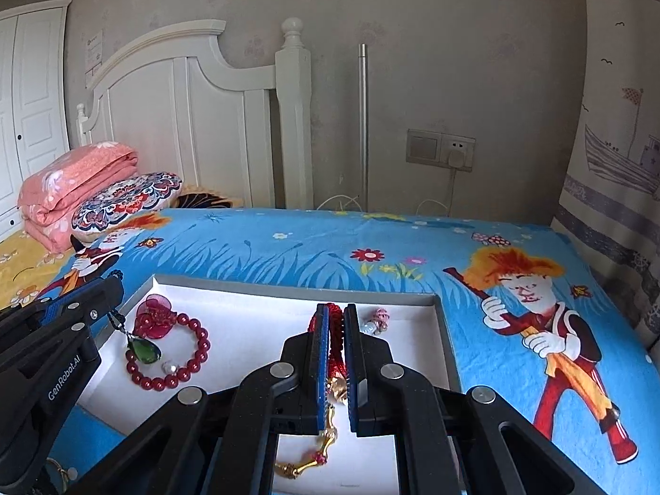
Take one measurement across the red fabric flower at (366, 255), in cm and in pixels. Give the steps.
Actual size ≈ 4.3 cm
Edges: (350, 255), (384, 255)
Size in the image = 384 − 350 = 34 px
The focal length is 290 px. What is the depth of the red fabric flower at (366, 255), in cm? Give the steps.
Distance from the camera = focal length × actual size / size in the image = 290 × 4.3 / 34 = 36.7 cm
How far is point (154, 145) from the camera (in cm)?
97.7
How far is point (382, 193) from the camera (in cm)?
80.5
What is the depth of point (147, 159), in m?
1.029
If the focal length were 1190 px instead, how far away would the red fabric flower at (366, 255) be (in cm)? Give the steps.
Distance from the camera = focal length × actual size / size in the image = 1190 × 4.3 / 34 = 150.5 cm
